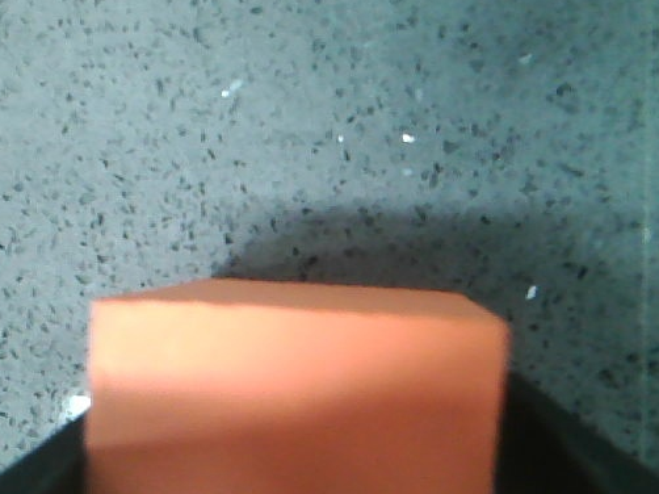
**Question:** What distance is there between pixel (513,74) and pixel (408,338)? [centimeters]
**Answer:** 9 centimeters.

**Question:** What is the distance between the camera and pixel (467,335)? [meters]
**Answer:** 0.09 meters.

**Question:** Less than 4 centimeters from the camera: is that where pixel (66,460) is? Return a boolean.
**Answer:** False

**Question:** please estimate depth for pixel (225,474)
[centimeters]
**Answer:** 9 centimeters.

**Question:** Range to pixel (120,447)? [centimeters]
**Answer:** 9 centimeters.

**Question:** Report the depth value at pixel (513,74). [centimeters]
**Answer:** 15 centimeters.

